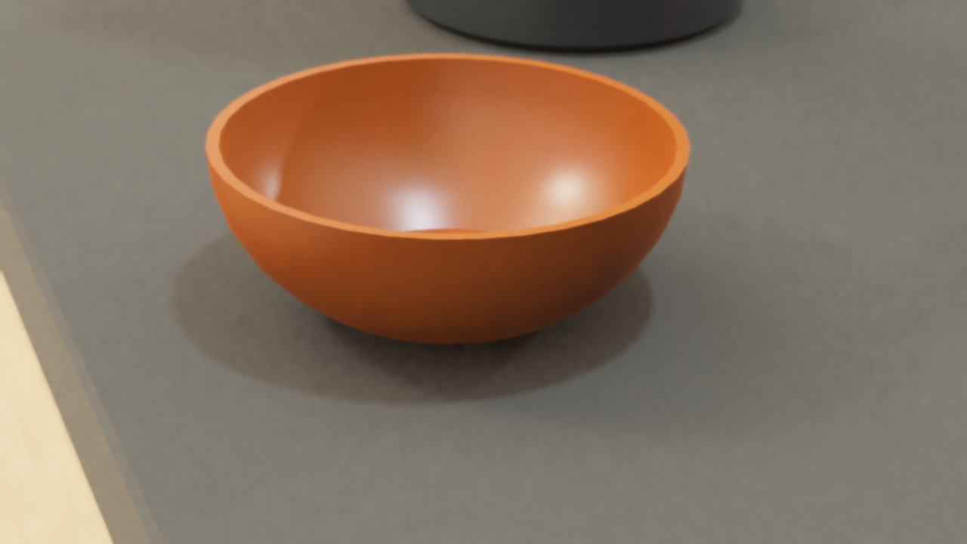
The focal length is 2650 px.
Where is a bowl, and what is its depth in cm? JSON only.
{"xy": [447, 179], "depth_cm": 68.1}
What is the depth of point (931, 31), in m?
0.825
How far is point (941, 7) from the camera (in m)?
0.846
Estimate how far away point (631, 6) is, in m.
0.795
